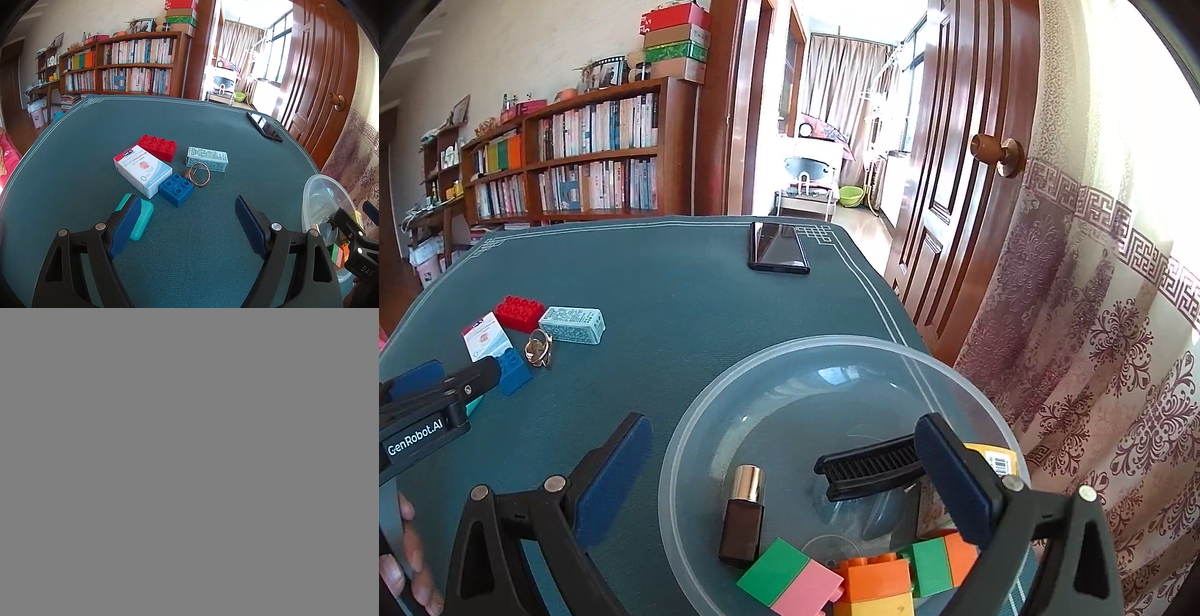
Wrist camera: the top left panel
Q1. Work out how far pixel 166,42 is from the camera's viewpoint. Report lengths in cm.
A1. 80.8 centimeters.

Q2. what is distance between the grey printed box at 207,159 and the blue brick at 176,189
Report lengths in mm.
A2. 74 millimeters.

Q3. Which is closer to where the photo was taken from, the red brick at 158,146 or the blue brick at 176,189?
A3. The blue brick.

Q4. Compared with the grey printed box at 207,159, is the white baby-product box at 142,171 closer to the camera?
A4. Yes.

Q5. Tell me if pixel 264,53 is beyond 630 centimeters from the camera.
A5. No.

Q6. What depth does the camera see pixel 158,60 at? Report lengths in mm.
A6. 912 millimeters.

